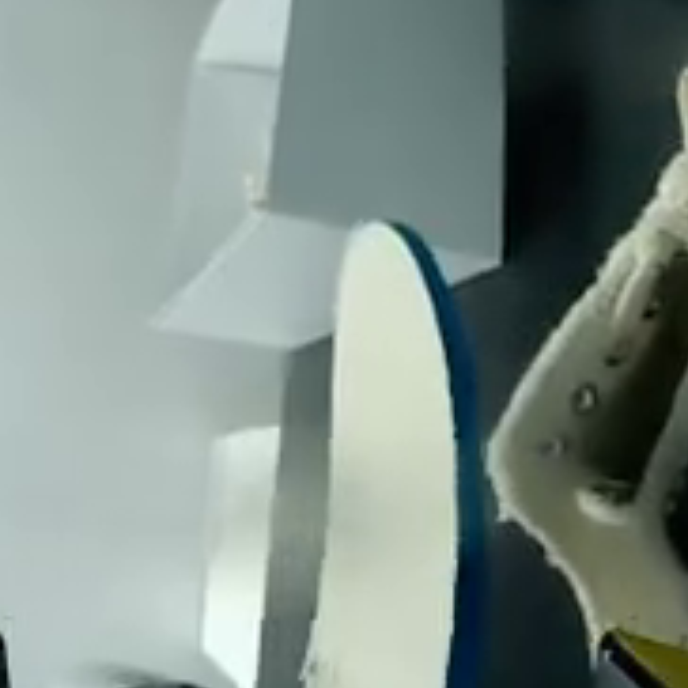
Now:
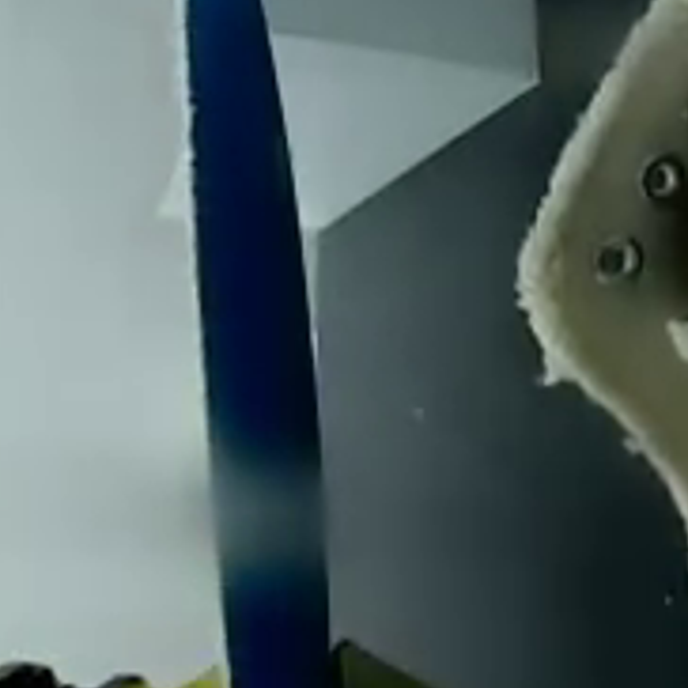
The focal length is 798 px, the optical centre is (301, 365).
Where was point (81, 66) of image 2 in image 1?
[64, 156]
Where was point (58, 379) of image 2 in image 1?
[17, 456]
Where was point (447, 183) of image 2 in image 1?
hidden
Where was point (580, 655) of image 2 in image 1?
out of view
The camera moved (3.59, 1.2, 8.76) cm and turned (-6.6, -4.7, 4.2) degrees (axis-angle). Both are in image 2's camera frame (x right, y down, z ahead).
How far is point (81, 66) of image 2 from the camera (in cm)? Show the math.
Match in image 1: (64, 156)
Lens distortion: too large to triangulate
Estimated depth ≈ 150.2 cm
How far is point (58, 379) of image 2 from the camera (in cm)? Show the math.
Match in image 1: (17, 456)
Lens distortion: too large to triangulate
Estimated depth ≈ 150.1 cm
